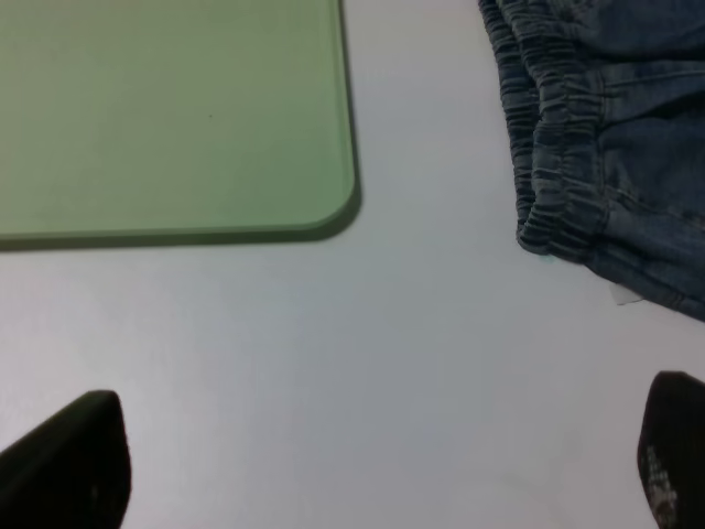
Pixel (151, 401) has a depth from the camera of 348 mm.
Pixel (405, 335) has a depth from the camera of 374 mm.
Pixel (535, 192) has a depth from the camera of 393 mm.
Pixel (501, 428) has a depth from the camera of 352 mm.
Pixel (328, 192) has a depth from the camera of 413 mm.
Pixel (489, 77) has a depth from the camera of 472 mm.
